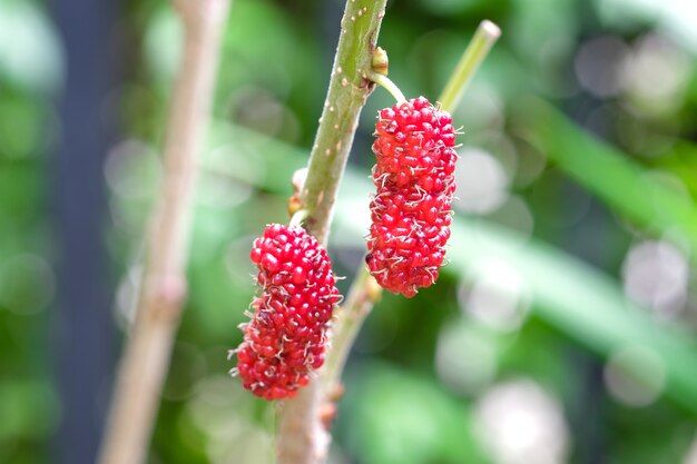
From one end to the other, the tree branch near (363, 277) is roughly 62 mm.
Measured across, the tree branch near (363, 277) comes to 4 mm.
The longest side of the unripe mulberry near (411, 195) is approximately 26 mm.
For the tree branch near (363, 277) versus the unripe mulberry near (411, 195), closer to the camera is the unripe mulberry.
